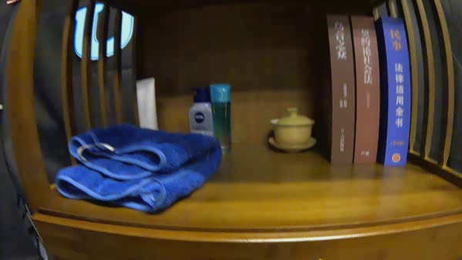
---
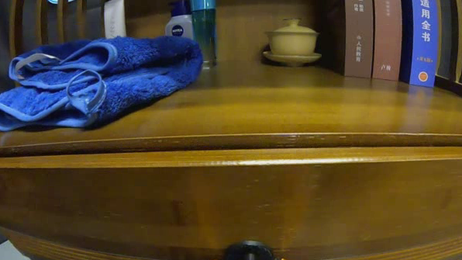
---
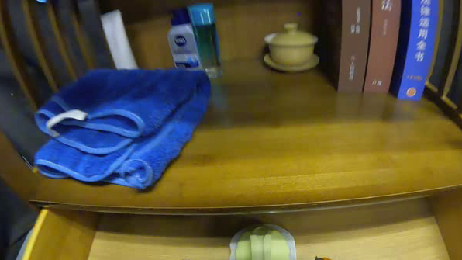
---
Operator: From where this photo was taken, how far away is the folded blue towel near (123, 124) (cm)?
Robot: 22.5
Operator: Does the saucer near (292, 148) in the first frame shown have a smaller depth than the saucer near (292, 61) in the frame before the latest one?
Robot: nope
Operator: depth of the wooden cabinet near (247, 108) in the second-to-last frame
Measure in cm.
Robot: 15.6
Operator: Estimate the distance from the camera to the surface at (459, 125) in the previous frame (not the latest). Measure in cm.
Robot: 11.8
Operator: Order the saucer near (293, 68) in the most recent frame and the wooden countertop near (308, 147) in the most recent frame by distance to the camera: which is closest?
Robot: wooden countertop
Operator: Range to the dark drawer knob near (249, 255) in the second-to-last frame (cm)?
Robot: 11.2
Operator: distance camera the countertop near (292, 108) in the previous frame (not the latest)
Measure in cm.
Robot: 15.1
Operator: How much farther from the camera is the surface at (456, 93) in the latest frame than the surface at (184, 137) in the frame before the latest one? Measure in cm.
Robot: 10.8
